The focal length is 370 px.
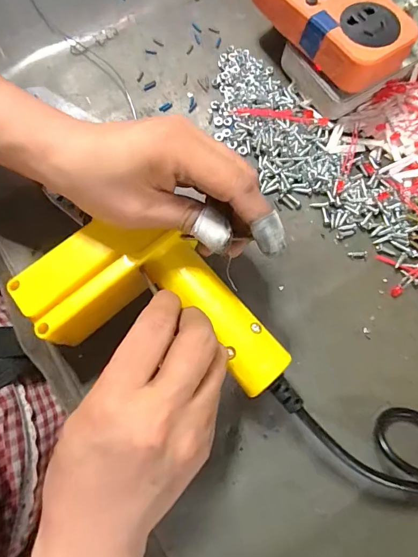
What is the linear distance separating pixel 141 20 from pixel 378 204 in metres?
0.263

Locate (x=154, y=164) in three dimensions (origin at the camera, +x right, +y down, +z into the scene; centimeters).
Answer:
(-2.6, -5.8, 17.5)

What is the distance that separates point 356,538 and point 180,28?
403 millimetres

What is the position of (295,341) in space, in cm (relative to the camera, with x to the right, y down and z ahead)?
(6.0, 3.9, 26.8)

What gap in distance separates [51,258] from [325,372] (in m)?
0.193

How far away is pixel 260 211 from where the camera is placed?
6.94 inches

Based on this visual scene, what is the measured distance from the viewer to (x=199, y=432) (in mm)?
185

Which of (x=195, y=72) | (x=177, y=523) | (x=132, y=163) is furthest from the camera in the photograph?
(x=195, y=72)

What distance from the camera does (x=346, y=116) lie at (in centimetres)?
29.3

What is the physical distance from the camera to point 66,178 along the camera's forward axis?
0.612ft

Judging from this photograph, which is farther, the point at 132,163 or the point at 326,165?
the point at 326,165

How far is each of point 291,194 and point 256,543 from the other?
226 mm

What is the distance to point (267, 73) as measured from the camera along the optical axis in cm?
30.0

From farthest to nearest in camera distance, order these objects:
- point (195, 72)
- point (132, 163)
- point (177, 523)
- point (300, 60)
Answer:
1. point (195, 72)
2. point (300, 60)
3. point (177, 523)
4. point (132, 163)

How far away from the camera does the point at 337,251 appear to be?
0.280 m

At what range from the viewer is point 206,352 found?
0.602 ft

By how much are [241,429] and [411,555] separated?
12.4 centimetres

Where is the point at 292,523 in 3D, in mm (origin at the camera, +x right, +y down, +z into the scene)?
(50, 141, 247)

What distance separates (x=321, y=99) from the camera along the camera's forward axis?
28.1cm

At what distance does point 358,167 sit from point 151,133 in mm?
189

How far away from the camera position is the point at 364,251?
0.910 ft

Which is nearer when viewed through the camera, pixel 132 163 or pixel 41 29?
pixel 132 163
